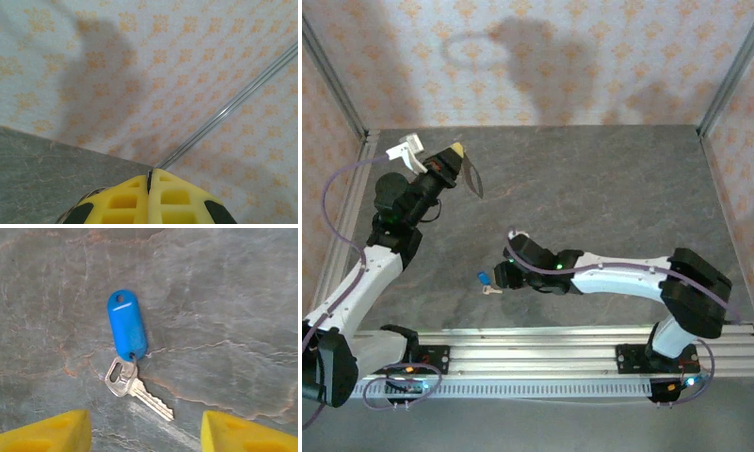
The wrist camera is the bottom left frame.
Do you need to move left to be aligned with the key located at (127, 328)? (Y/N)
Y
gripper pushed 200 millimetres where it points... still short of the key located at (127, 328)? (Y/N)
N
